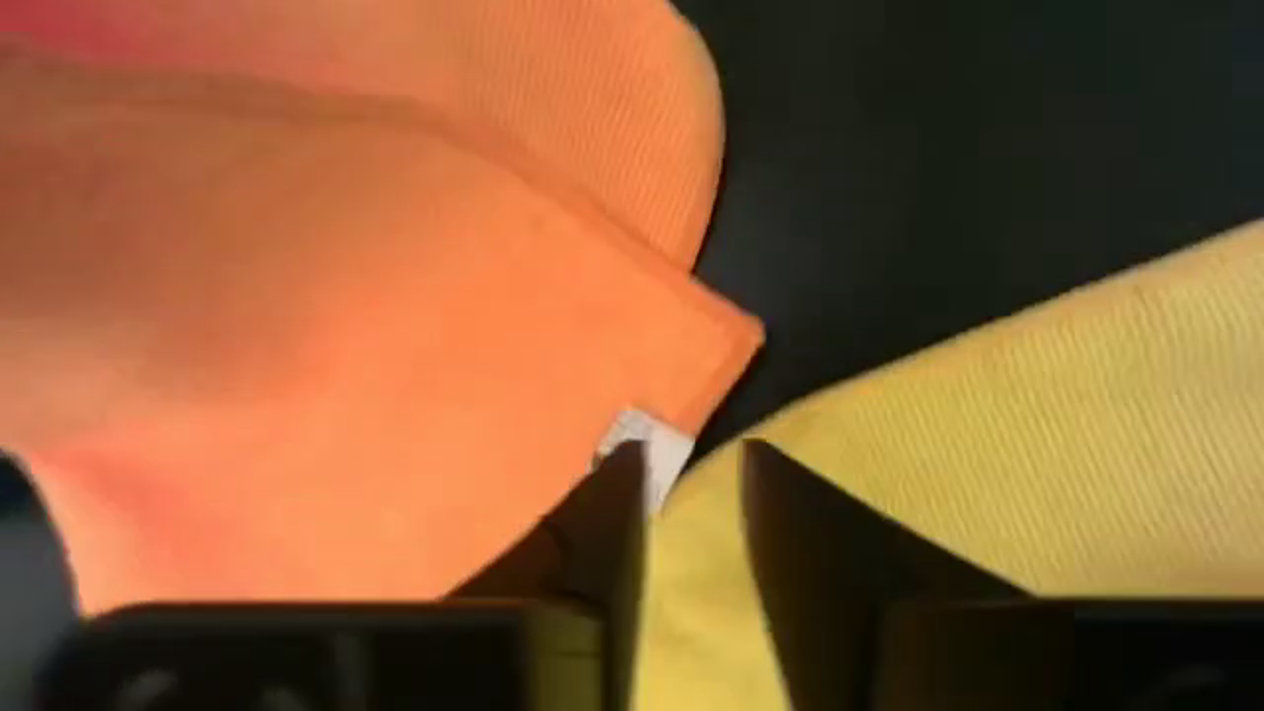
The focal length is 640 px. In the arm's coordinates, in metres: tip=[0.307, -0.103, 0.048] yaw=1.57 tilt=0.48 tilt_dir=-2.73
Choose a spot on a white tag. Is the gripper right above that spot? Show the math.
White tag: at (668, 445)
Spot straight below the gripper: (723, 454)
Gap right in the image ≈ -0.013 m
Gap up in the image ≈ 0.003 m
Image right, in the arm's axes = (cos(yaw), sin(yaw)) = (cos(1.57), sin(1.57)) = (0.001, 1.000)
Image up, in the arm's axes = (-sin(yaw), cos(yaw)) = (-1.000, 0.001)
Move = gap right · image right + gap up · image up = -0.013 · (0.001, 1.000) + 0.003 · (-1.000, 0.001) = (-0.003, -0.013) m
Target = tip + move = (0.307, -0.103) + (-0.003, -0.013) = (0.304, -0.116) m
Length of the move = √((-0.003)² + (-0.013)²) = 0.013 m
Lined up (within 0.02 m)? 0.013 < 0.02, so yes
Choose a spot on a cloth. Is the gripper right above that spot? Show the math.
Cloth: at (1051, 443)
Spot straight below the gripper: (723, 454)
Gap right in the image ≈ 0.077 m
Gap up in the image ≈ 0.003 m
Image right, in the arm's axes = (cos(yaw), sin(yaw)) = (cos(1.57), sin(1.57)) = (0.001, 1.000)
Image up, in the arm's axes = (-sin(yaw), cos(yaw)) = (-1.000, 0.001)
Move = gap right · image right + gap up · image up = 0.077 · (0.001, 1.000) + 0.003 · (-1.000, 0.001) = (-0.003, 0.077) m
Target = tip + move = (0.307, -0.103) + (-0.003, 0.077) = (0.304, -0.026) m
Length of the move = √((-0.003)² + 0.077²) = 0.077 m
Lined up (within 0.02 m)? 0.077 ≥ 0.02, so no
